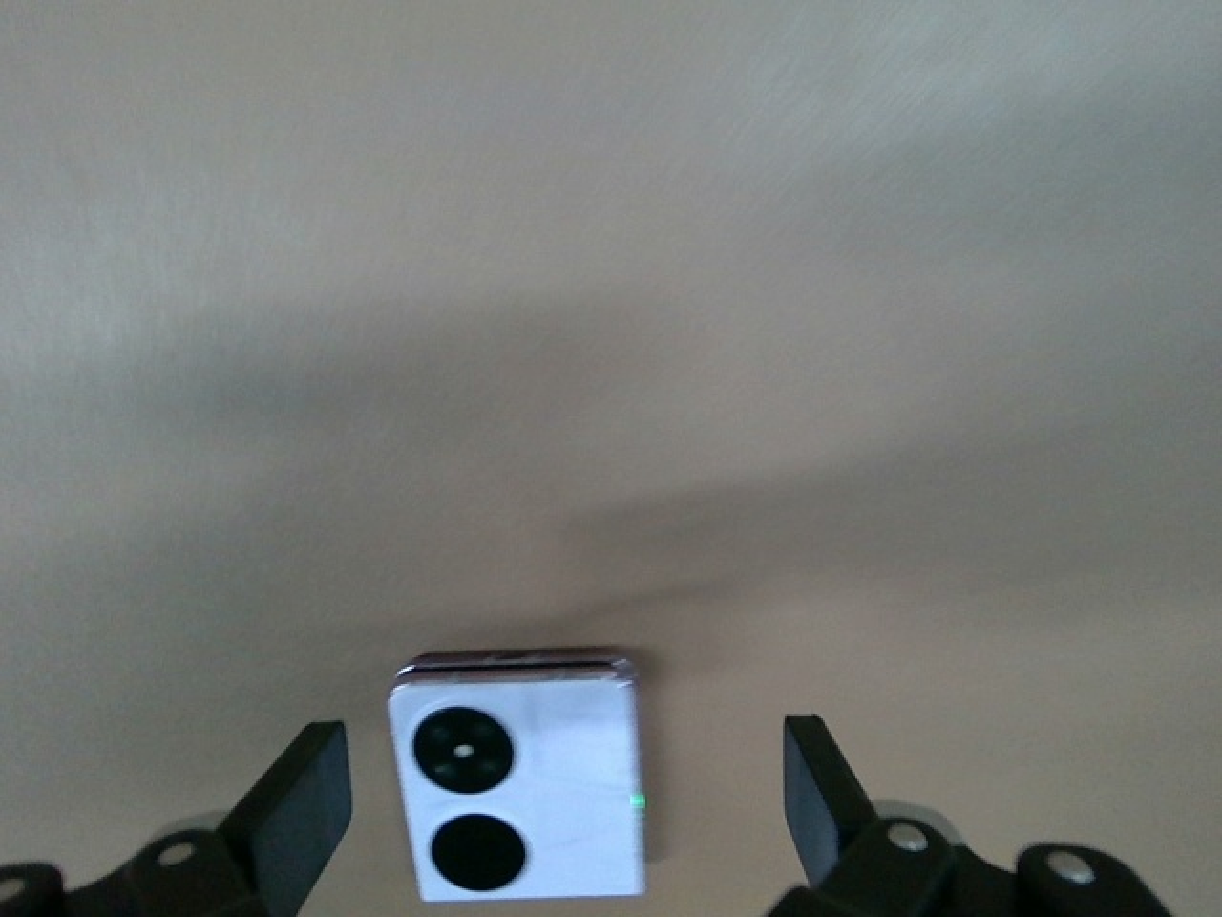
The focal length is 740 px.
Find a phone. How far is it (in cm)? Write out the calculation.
Pixel: (516, 744)
Edges: (400, 778), (639, 770)
Apparent size = √((639 - 400)² + (778 - 770)²) = 239 px
Real size ≈ 7.3 cm
Depth = focal length · real size / apparent size = 740 · 7.3 / 239 = 22.6 cm
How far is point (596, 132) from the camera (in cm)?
18.9
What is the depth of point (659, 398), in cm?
20.9
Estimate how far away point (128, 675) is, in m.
0.239
